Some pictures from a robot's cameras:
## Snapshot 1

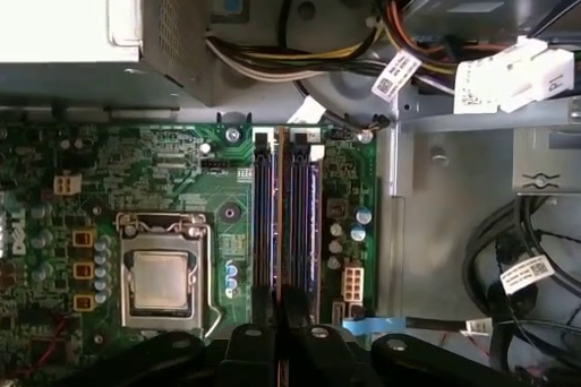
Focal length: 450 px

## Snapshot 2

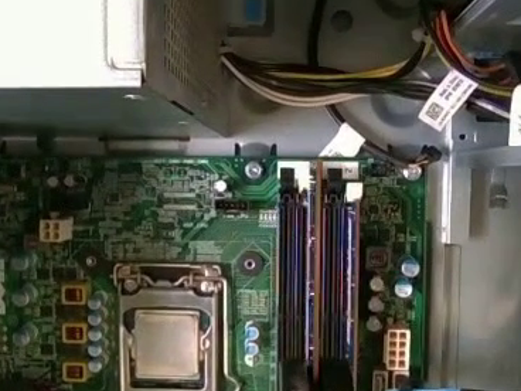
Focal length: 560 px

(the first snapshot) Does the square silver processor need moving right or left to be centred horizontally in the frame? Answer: right
